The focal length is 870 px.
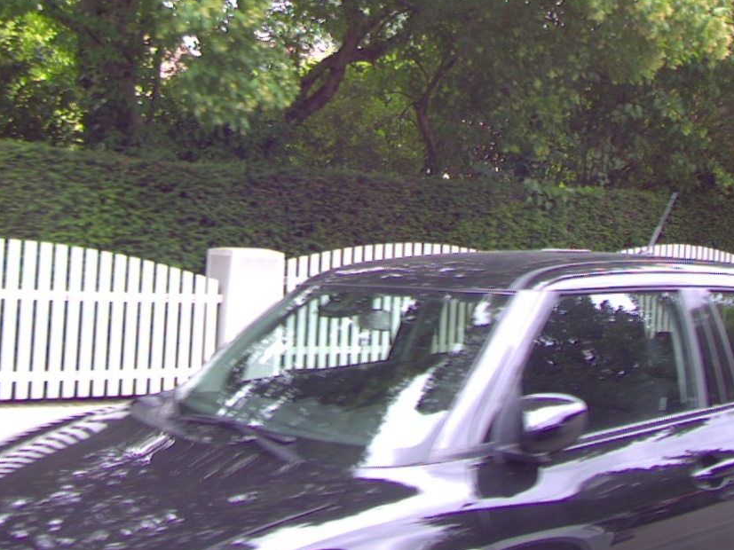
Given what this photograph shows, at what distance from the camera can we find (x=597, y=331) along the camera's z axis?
3.14 metres

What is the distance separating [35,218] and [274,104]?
1759 mm

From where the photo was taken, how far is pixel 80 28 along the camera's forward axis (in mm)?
6737

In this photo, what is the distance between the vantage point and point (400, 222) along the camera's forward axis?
300 inches

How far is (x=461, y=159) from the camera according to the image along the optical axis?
397 inches

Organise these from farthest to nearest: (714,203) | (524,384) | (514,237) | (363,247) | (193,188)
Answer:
(714,203) > (514,237) > (363,247) > (193,188) > (524,384)

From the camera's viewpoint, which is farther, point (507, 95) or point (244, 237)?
point (507, 95)

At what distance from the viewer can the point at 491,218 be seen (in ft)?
27.4

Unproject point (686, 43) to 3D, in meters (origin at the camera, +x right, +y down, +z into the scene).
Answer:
(2.25, -1.62, 6.72)

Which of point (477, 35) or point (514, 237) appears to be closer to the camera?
point (477, 35)

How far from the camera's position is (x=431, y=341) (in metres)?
3.78

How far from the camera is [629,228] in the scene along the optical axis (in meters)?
9.56

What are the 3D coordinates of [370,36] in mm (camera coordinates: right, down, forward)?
(13, -2240, 8590)

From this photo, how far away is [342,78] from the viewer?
1051cm

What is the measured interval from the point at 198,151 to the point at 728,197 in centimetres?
621

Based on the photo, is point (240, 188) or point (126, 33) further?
point (126, 33)

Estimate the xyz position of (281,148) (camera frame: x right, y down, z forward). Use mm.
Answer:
(-796, -1118, 7976)

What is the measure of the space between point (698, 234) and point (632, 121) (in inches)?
58.2

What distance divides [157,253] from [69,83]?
11.2 feet

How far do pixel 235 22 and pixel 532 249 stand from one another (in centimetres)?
418

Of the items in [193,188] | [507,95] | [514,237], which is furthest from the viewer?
[514,237]

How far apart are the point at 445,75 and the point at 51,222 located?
6132 millimetres

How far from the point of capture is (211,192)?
641 cm
